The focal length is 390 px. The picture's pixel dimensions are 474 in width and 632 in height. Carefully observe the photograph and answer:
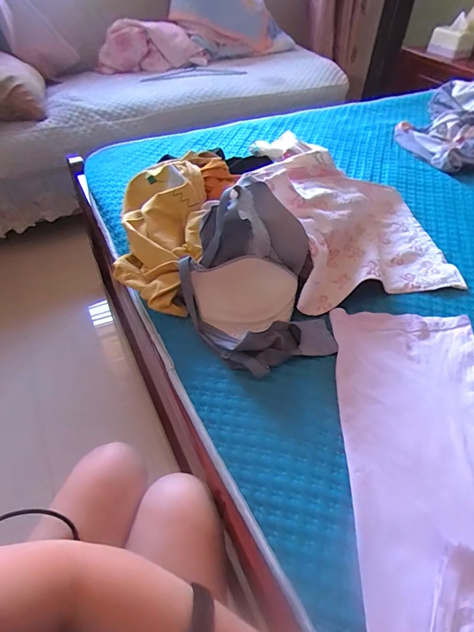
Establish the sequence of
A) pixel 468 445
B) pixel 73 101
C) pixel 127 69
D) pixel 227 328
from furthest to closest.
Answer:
pixel 127 69, pixel 73 101, pixel 227 328, pixel 468 445

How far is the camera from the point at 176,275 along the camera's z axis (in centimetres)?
62.7

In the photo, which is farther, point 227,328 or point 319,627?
point 227,328

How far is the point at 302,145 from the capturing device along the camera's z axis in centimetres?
78.4

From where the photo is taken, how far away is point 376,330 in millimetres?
615

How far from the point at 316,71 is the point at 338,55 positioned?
2.282 feet

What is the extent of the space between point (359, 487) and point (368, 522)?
3.6cm

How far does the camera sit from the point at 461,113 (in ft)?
3.578

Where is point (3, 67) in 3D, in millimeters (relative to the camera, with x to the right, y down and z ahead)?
(-672, -715, 1123)

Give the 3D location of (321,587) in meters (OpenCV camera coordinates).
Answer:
(0.086, 0.276, 0.397)

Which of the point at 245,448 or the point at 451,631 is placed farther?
the point at 245,448

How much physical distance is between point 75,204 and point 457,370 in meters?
1.289

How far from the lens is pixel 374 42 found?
2.326 meters

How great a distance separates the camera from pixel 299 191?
2.253 ft

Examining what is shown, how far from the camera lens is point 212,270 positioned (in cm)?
62.8

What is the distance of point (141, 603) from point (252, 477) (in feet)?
0.623

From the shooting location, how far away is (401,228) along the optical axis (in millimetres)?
809

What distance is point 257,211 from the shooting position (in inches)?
22.46

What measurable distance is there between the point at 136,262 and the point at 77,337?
926 mm

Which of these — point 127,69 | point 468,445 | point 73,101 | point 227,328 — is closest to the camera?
point 468,445

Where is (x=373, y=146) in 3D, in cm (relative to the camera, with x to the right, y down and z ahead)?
(38.0, -47.5, 109.0)

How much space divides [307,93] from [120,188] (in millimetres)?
1059

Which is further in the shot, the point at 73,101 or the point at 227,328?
the point at 73,101
